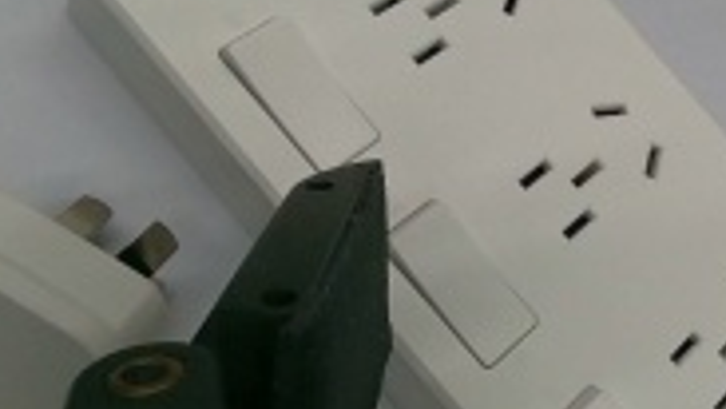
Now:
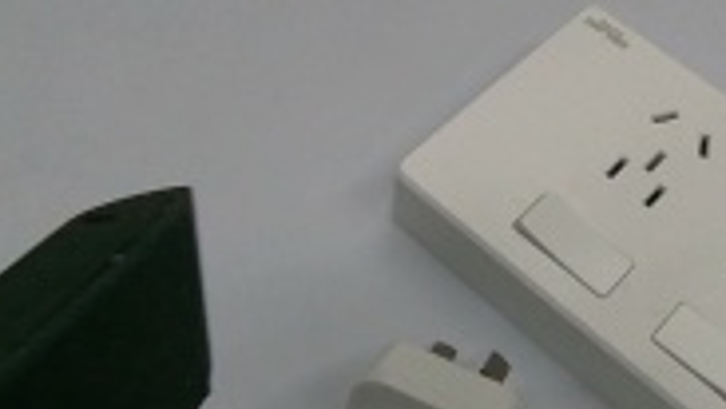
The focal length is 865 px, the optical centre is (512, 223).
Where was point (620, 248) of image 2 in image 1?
[365, 111]
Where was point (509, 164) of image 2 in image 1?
out of view
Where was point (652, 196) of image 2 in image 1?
[427, 51]
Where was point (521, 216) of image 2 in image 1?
[233, 42]
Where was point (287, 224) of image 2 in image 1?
out of view
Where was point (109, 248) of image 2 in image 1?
on the gripper
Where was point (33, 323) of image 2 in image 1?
on the gripper
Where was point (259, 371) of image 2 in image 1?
out of view
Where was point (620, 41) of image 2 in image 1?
out of view
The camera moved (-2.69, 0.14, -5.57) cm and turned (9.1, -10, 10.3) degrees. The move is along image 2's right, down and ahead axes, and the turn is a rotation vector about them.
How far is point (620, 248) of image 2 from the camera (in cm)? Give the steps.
In image 1: (365, 111)
Lens distortion: small
Without the rotation = (365, 111) rotated by (-9.1, 10, -10.3) degrees = (512, 263)
Shift in x = 512 - 620 = -108 px
Pixels from centre = 512 - 512 = 0 px
Depth = (focal length * move right - pixels from centre * move ahead) / shift = (865 * (-2.69) - 0 * (-5.57)) / (-108) = (-2326.85 - 0) / (-108) = -2326.85 / (-108) = 21.5 cm
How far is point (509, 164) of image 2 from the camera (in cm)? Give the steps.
In image 1: out of view, so can't triangulate
Depth by eye ≈ 22.6 cm
